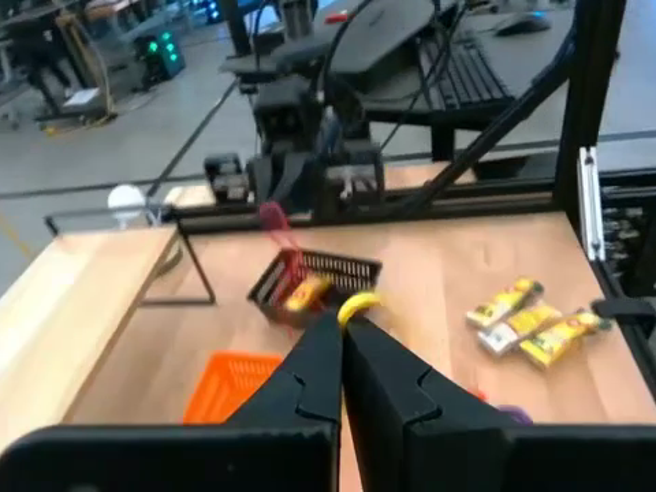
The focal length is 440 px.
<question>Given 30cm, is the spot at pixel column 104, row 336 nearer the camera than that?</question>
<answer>no</answer>
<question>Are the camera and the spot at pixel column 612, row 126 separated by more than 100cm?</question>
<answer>yes</answer>
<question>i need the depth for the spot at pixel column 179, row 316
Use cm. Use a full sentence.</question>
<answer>The spot at pixel column 179, row 316 appears at a camera distance of 65.8cm.</answer>
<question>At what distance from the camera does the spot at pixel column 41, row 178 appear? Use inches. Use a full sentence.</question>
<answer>Seen from the camera, the spot at pixel column 41, row 178 lies at a depth of 122.3in.</answer>
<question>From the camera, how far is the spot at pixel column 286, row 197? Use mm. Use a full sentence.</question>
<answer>Relative to the camera, the spot at pixel column 286, row 197 sits at a depth of 408mm.</answer>
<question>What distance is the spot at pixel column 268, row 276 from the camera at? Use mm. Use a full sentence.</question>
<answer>The z-distance from the camera to the spot at pixel column 268, row 276 is 622mm.</answer>
